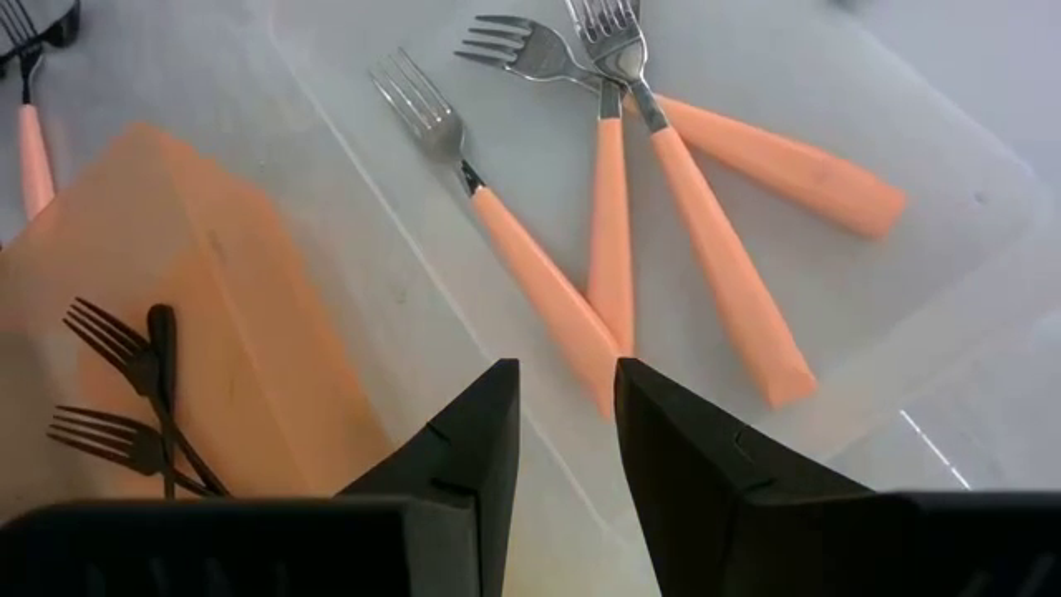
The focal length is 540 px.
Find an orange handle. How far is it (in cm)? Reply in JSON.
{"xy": [750, 312], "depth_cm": 19.8}
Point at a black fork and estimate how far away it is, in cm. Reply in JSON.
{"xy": [111, 339], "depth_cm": 30.8}
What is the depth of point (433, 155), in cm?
26.2
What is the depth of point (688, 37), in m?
0.227
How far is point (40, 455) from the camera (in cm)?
29.7
